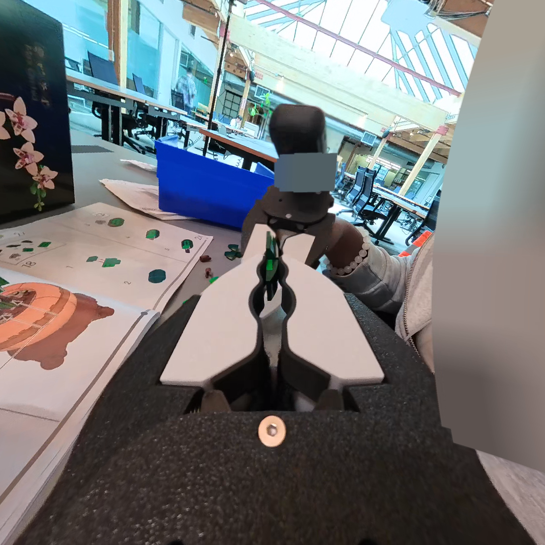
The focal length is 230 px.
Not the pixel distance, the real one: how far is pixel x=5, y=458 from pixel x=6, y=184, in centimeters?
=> Around 25.4 cm, point to point.
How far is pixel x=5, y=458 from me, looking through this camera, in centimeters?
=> 10.5 cm.
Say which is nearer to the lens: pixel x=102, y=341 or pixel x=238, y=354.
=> Pixel x=238, y=354 is the nearer one.
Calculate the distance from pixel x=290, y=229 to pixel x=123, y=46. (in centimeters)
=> ~505.1 cm
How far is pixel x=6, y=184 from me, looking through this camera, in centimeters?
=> It's roughly 22.6 cm from the lens.
